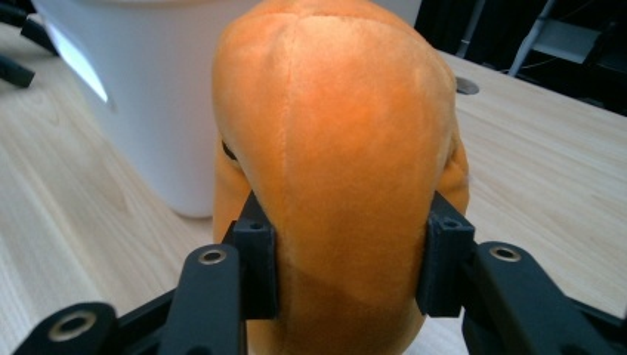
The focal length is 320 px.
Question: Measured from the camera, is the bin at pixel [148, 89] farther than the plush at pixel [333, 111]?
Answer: yes

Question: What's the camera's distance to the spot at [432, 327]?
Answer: 189 millimetres

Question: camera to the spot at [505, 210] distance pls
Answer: 260 millimetres

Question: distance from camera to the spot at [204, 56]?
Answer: 143 millimetres

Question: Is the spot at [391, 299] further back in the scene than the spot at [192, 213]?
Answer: no

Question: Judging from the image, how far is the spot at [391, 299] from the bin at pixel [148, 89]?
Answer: 138 millimetres

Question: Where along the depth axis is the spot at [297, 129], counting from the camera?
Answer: 68 millimetres

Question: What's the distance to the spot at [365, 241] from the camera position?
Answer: 74 millimetres

